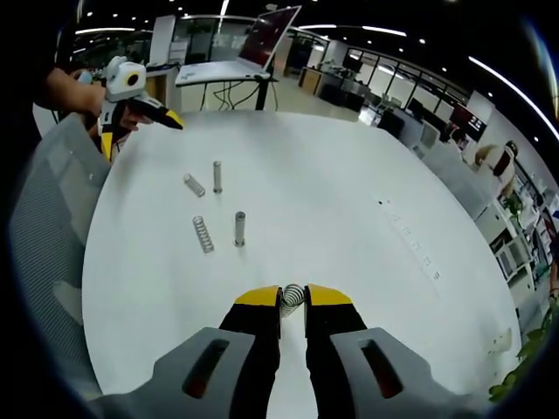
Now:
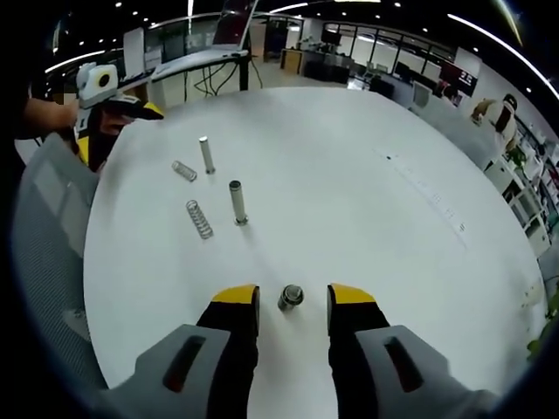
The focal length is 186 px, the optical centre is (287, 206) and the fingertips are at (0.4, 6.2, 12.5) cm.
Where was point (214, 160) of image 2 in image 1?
[222, 180]
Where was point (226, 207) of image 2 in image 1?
[227, 227]
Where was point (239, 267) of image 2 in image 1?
[232, 282]
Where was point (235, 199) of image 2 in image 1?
[238, 226]
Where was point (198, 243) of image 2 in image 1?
[199, 255]
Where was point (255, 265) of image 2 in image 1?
[248, 283]
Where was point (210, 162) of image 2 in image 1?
[218, 183]
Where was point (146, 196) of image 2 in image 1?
[155, 201]
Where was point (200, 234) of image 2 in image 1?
[203, 248]
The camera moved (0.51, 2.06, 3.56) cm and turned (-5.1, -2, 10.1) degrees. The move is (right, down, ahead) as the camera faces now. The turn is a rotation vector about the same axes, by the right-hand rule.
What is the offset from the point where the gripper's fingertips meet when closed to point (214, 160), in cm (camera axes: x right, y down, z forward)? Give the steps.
Match in image 1: (222, 180)
Lens distortion: too large to triangulate
Depth ≈ 28.1 cm
Right of the camera ≈ -12.0 cm
Down from the camera ≈ -7.7 cm
From the fingertips = (right, down, depth) - fingertips = (-12.0, -7.7, 28.1) - (0.4, 6.2, 12.5) = (-12.4, -13.9, 15.6) cm
If I closed now, would that point be between the fingertips? no
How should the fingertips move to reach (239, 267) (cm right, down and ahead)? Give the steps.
Match in image 1: (232, 282)
Lens distortion: too large to triangulate
Depth ≈ 17.6 cm
Right of the camera ≈ -4.8 cm
Down from the camera ≈ 6.1 cm
From the fingertips = (right, down, depth) - fingertips = (-4.8, 6.1, 17.6) - (0.4, 6.2, 12.5) = (-5.2, -0.1, 5.1) cm
If I closed now, would that point be between the fingertips? no
